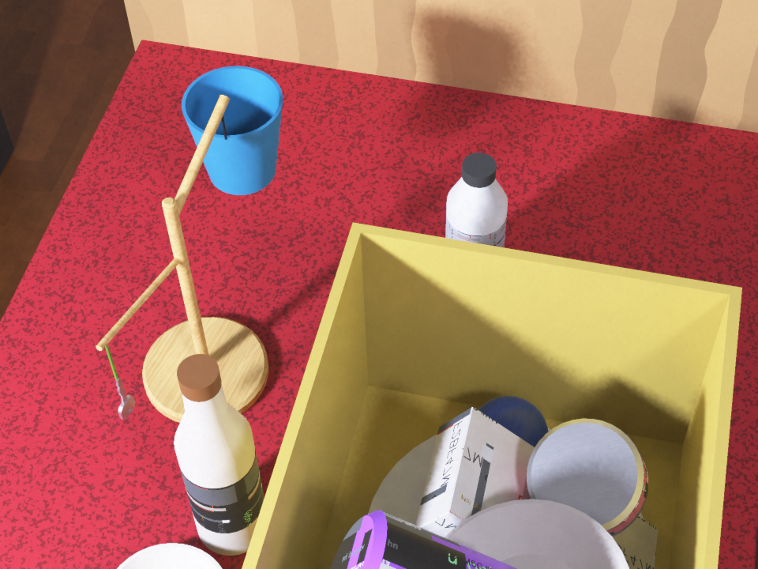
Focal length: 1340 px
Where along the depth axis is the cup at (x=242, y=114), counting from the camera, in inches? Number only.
46
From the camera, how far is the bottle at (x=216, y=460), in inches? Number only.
39
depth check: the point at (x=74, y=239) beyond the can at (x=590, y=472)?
Yes.
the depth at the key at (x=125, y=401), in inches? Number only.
42
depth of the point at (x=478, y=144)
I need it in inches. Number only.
55
